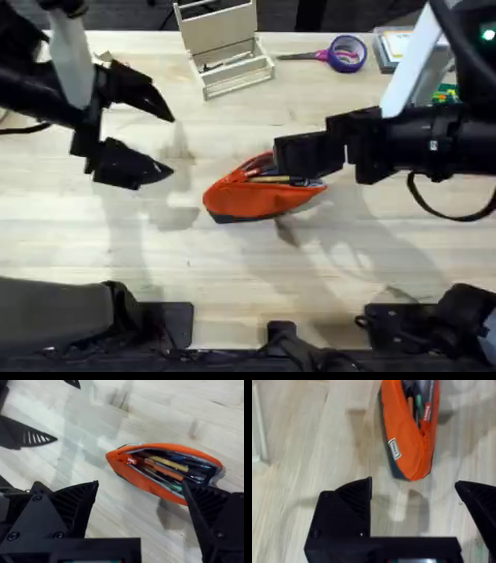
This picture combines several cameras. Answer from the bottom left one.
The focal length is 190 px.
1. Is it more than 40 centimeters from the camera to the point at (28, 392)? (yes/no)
Yes.
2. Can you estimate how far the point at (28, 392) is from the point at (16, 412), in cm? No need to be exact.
8 centimeters.
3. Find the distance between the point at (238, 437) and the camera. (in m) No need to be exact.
0.34 meters.
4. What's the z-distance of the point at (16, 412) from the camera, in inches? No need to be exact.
26 inches.
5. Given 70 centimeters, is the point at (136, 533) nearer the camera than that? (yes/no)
Yes.
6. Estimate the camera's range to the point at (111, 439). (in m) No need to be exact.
0.47 meters.
